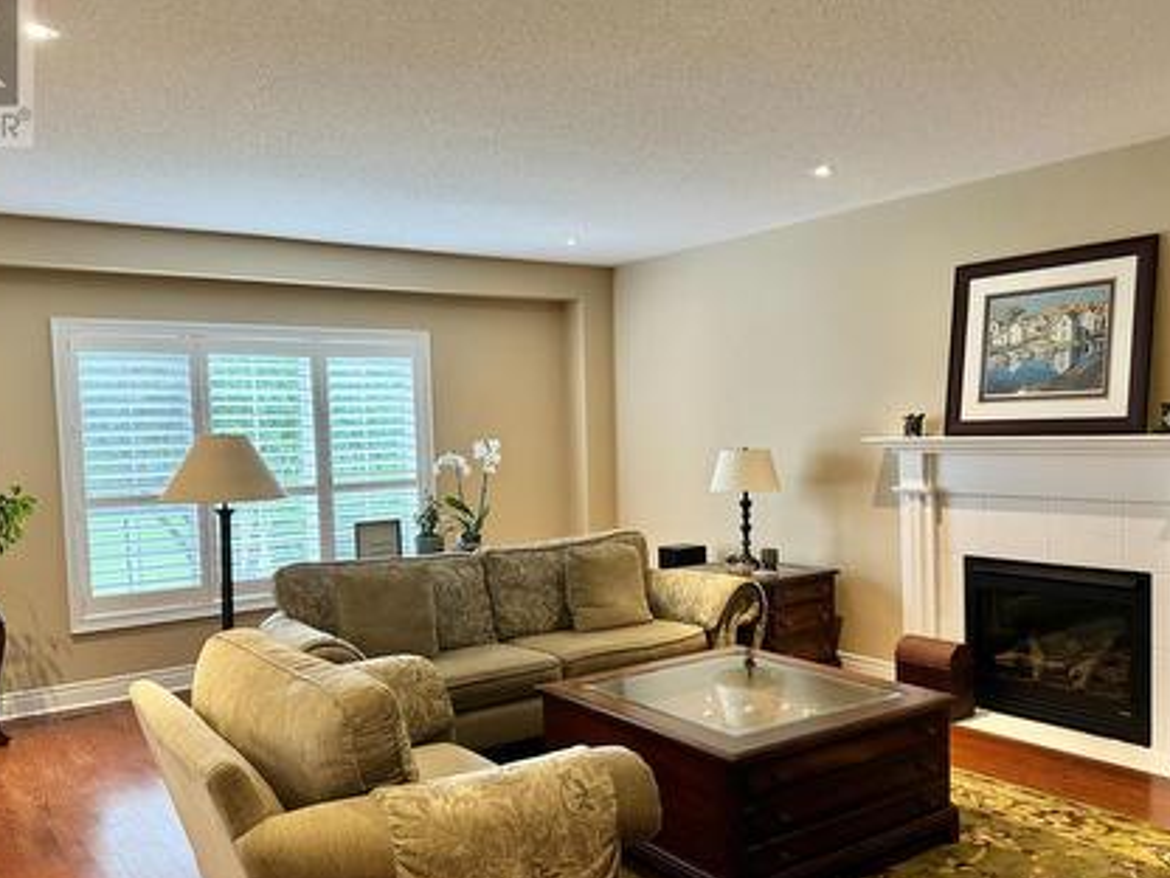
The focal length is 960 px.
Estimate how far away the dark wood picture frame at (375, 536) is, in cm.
587.1
